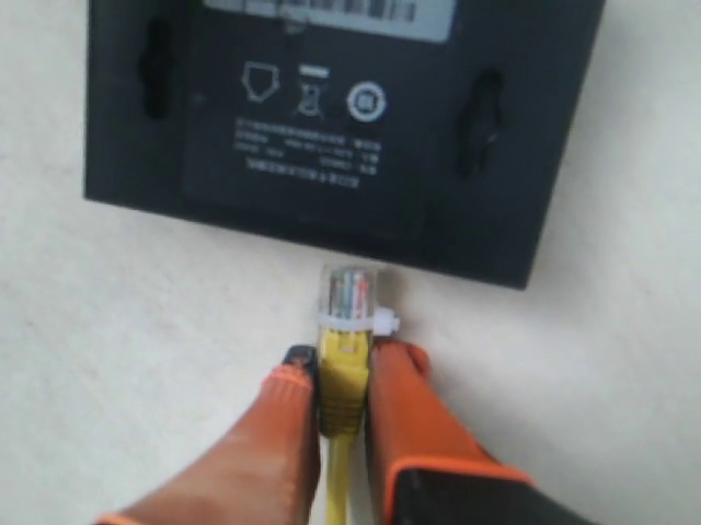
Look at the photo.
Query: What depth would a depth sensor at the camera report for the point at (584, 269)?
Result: 110 millimeters.
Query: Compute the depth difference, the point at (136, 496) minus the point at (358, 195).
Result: 49 millimeters.
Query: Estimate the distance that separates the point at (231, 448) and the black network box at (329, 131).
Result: 53 millimeters.
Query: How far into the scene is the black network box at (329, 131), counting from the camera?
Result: 94 millimeters.
